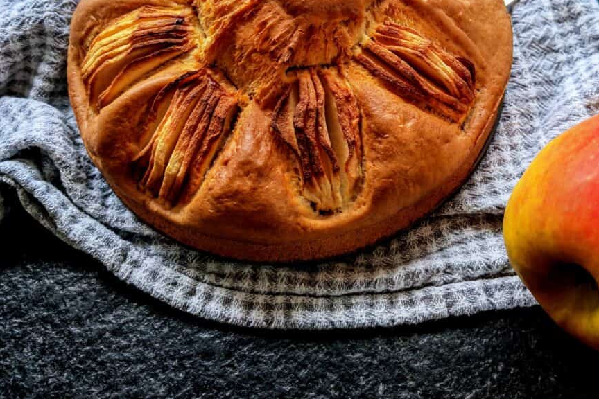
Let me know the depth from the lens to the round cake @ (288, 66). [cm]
43
